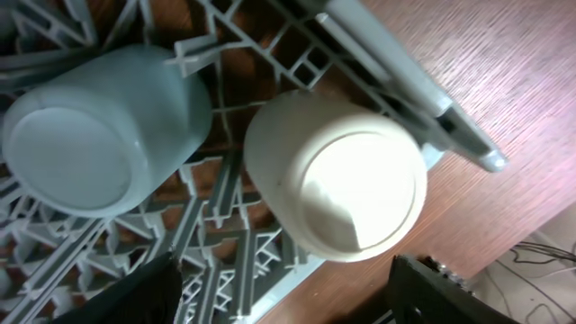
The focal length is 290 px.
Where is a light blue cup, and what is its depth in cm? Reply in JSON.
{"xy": [99, 135], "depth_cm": 11.1}
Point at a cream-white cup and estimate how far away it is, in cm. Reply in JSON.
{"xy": [342, 180], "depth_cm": 10.7}
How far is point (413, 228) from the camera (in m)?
0.27
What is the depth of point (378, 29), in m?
0.11
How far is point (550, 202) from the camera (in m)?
0.27
